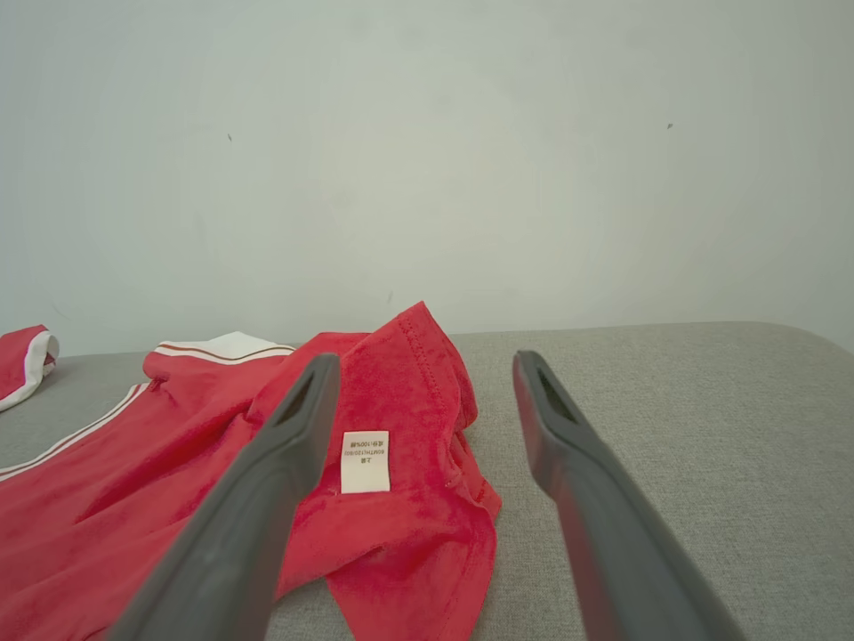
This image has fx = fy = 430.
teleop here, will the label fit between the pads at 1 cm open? no
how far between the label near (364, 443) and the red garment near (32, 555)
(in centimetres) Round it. about 21 cm
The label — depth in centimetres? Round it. about 24 cm
